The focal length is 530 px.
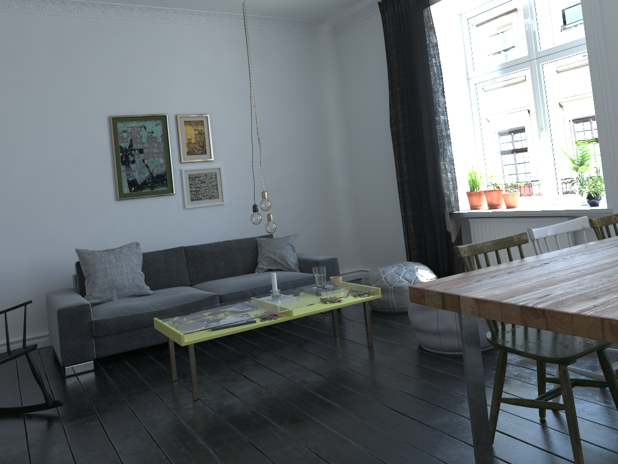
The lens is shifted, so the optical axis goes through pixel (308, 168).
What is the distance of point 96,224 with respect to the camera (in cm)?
497

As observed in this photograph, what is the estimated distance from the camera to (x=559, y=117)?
4590mm

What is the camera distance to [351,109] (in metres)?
6.38

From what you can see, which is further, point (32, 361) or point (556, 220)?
point (556, 220)

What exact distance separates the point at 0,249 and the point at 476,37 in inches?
190

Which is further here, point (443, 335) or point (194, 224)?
point (194, 224)

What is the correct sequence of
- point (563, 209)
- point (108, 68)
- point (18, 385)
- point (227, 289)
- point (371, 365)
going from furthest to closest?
point (108, 68) → point (227, 289) → point (563, 209) → point (18, 385) → point (371, 365)

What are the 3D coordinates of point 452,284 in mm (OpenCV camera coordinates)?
(535, 429, 1974)

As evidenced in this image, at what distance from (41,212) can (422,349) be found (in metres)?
3.46

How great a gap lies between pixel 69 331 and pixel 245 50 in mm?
3429

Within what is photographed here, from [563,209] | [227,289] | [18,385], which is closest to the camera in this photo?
[18,385]

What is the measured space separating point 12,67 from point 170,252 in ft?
7.10

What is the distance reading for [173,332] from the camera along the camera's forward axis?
10.1 ft

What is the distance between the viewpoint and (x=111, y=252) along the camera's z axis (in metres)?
4.49

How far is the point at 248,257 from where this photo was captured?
5.23 m

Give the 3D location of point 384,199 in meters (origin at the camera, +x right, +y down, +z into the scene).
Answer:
(0.85, 0.34, 5.95)

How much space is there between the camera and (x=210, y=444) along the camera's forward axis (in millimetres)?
2451

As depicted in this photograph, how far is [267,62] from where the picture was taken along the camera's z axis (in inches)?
237

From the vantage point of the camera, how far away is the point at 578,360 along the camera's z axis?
302cm

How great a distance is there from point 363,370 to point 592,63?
2657mm

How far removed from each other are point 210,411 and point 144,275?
213 cm

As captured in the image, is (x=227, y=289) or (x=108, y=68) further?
(x=108, y=68)

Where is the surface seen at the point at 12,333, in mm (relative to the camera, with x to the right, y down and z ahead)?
(-2540, 1408, 4550)
